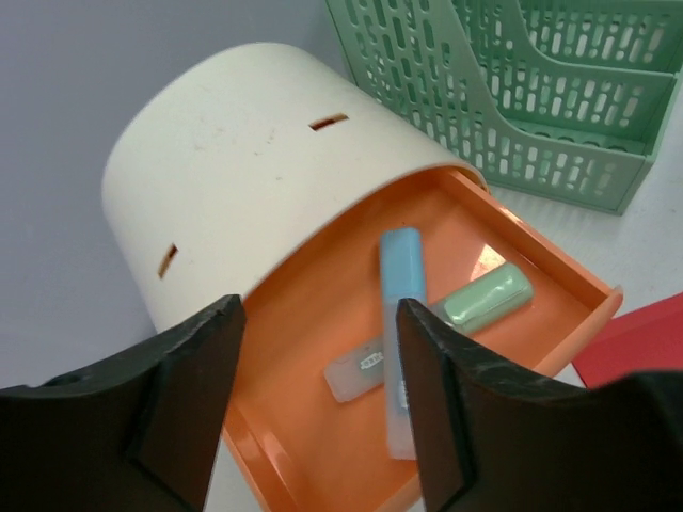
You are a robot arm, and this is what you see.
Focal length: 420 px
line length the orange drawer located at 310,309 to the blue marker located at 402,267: 6.2 cm
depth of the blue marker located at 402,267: 22.3 cm
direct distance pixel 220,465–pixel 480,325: 33.1 cm
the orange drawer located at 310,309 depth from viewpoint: 24.9 cm
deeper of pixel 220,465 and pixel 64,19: pixel 220,465
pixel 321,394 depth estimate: 23.3 cm
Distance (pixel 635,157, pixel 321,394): 29.3 cm
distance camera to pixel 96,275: 41.7 cm
